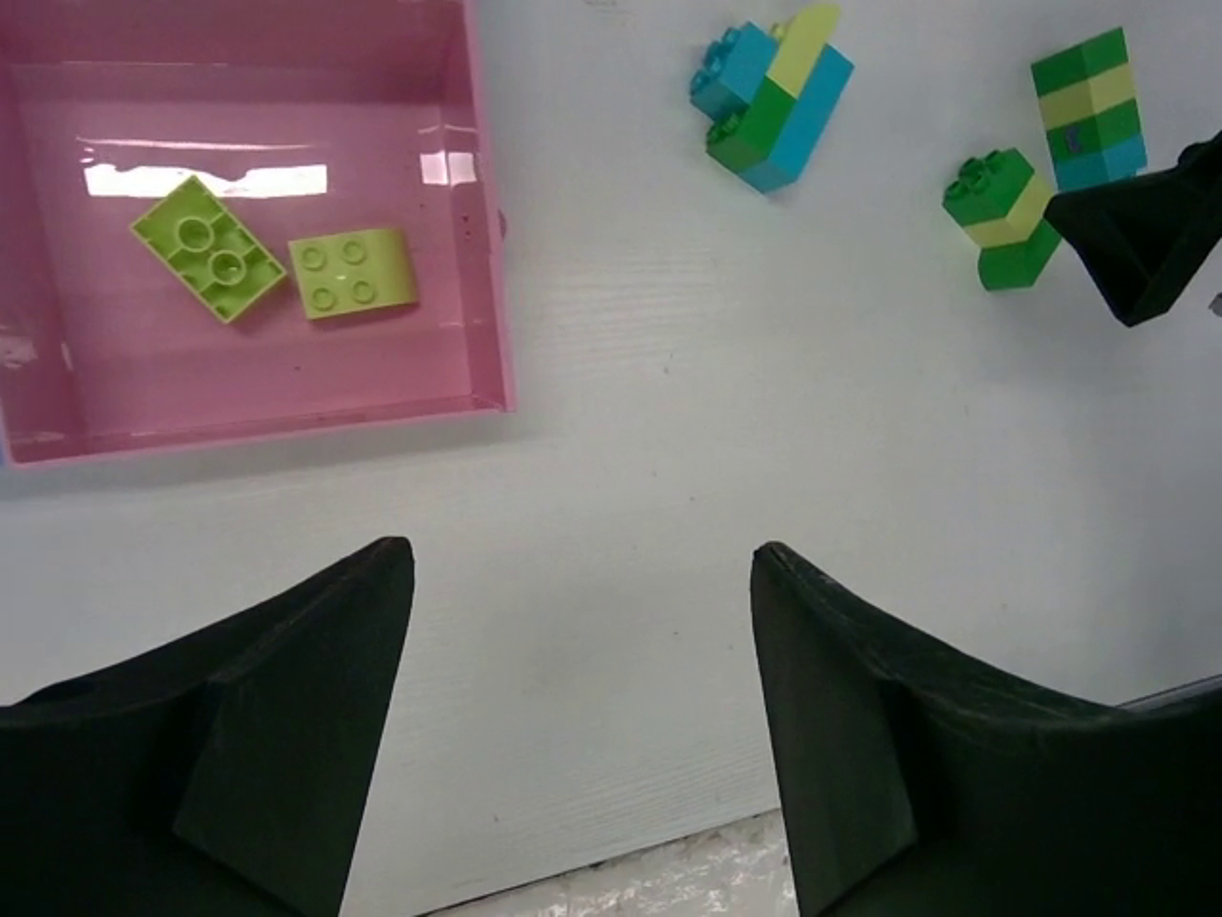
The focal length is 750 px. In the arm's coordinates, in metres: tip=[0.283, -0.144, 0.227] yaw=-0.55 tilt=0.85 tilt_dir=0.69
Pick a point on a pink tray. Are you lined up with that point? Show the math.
Pink tray: pixel (329, 115)
Spot straight below the gripper: (434, 465)
Error right in the image ≈ -0.042 m
Error up in the image ≈ 0.149 m
Image right, in the arm's axes = (cos(yaw), sin(yaw)) = (cos(-0.55), sin(-0.55)) = (0.853, -0.523)
Image up, in the arm's axes = (-sin(yaw), cos(yaw)) = (0.523, 0.853)
Move = error right * image right + error up * image up = -0.042 * (0.853, -0.523) + 0.149 * (0.523, 0.853) = (0.042, 0.149) m
Target = tip + move = (0.283, -0.144) + (0.042, 0.149) = (0.325, 0.005) m
Distance to move = sqrt(0.042^2 + 0.149^2) = 0.155 m
Lined up (within 0.02 m)? 0.155 >= 0.02, so no
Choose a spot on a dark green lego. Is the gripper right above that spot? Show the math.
Dark green lego: pixel (990, 182)
Spot straight below the gripper: (434, 465)
Error right in the image ≈ 0.284 m
Error up in the image ≈ 0.145 m
Image right, in the arm's axes = (cos(yaw), sin(yaw)) = (cos(-0.55), sin(-0.55)) = (0.853, -0.523)
Image up, in the arm's axes = (-sin(yaw), cos(yaw)) = (0.523, 0.853)
Move = error right * image right + error up * image up = 0.284 * (0.853, -0.523) + 0.145 * (0.523, 0.853) = (0.318, -0.025) m
Target = tip + move = (0.283, -0.144) + (0.318, -0.025) = (0.601, -0.169) m
Distance to move = sqrt(0.318^2 + (-0.025)^2) = 0.319 m
Lined up (within 0.02 m)? 0.319 >= 0.02, so no
